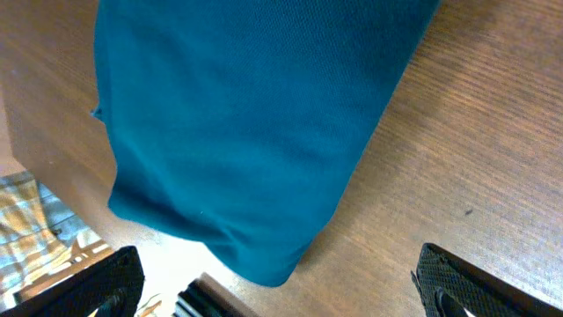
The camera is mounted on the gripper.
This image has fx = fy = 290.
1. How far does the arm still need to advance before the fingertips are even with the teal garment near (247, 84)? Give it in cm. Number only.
6.6
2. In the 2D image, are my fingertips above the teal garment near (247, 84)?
no
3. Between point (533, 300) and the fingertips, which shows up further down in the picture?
point (533, 300)
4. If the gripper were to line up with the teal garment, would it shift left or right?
left
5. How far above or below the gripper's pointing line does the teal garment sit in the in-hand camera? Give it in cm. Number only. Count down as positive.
-4.5
